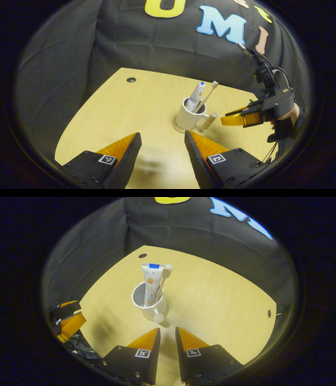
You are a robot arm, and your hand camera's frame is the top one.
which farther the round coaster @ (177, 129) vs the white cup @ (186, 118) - The round coaster
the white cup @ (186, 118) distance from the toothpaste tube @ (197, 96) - 9.2 cm
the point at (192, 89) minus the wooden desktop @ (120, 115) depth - 24.4 cm
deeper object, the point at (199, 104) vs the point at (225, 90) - The point at (225, 90)
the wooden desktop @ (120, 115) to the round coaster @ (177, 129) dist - 24.0 cm
